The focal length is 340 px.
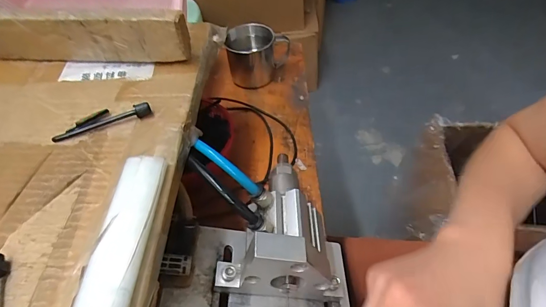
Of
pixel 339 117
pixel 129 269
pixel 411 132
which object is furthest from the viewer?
pixel 411 132

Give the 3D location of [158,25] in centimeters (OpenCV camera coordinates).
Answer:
(-9.7, -10.8, 29.2)

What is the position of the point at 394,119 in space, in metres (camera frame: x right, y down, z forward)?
(0.672, -0.189, 1.912)

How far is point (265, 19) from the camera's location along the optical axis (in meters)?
1.49

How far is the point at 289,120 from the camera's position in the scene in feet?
1.56

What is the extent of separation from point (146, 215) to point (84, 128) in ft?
0.36

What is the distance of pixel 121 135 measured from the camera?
0.861 ft

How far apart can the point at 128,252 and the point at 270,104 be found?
34.5 centimetres

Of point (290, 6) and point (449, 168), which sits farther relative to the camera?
point (290, 6)

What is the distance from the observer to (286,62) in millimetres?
553

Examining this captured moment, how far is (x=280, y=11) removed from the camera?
1.42 meters

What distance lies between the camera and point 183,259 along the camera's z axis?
10.47 inches

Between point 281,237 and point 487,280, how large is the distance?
0.13 m

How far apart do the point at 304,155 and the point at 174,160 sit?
21.8 cm

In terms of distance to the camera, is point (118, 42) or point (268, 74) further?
point (268, 74)

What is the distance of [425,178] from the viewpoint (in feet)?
2.58

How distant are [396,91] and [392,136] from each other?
10.24 inches

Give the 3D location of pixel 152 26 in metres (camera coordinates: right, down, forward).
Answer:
(-0.102, -0.108, 0.293)

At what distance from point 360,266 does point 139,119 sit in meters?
0.39

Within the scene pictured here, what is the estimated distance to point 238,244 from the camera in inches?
12.22

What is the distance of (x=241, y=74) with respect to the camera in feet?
1.73

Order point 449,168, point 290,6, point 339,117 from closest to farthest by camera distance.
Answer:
point 449,168 < point 290,6 < point 339,117

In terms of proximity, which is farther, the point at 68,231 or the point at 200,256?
the point at 200,256
